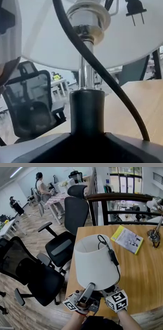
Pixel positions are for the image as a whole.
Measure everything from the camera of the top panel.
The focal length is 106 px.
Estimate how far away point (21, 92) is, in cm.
92.6
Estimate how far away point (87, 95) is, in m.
0.096
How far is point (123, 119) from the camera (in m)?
0.285
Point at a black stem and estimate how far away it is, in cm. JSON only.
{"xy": [88, 114], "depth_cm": 9.5}
